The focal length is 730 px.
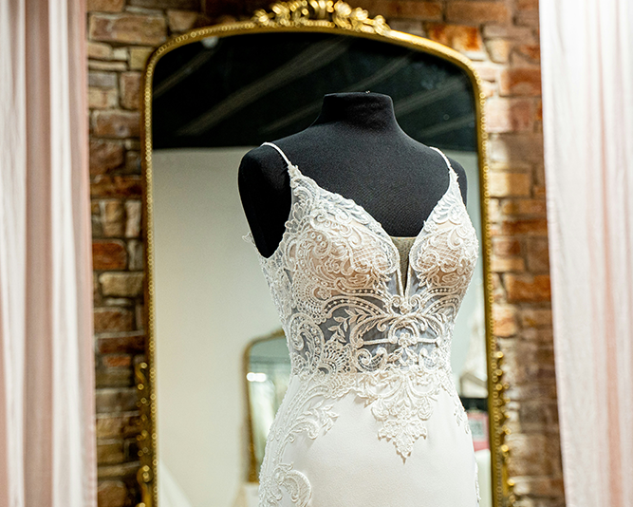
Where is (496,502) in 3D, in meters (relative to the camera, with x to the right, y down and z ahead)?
(0.57, 0.79, 2.33)

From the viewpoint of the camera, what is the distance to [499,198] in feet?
8.19

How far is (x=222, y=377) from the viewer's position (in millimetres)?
2147

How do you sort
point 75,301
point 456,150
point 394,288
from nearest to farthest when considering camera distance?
1. point 394,288
2. point 75,301
3. point 456,150

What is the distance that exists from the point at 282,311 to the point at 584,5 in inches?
62.8

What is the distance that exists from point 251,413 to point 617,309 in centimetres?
116

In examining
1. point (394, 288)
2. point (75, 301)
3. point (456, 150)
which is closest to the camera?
point (394, 288)

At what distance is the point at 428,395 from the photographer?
1.27m

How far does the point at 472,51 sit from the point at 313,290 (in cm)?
153

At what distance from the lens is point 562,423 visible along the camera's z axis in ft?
7.49

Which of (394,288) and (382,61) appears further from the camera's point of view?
(382,61)

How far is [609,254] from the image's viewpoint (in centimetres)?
227

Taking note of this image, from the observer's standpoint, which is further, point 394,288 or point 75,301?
point 75,301

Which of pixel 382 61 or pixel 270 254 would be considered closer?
pixel 270 254

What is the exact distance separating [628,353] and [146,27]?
1773 millimetres

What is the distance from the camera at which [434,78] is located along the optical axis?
2.38m

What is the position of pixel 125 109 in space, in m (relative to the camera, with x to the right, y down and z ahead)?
(-0.57, -0.43, 2.20)

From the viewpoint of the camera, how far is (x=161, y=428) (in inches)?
83.2

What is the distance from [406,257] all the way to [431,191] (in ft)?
0.49

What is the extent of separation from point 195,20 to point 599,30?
1267mm

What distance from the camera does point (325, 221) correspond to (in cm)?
126

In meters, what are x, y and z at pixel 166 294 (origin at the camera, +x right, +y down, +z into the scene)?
(-0.44, 0.12, 2.13)

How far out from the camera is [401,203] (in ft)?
4.35
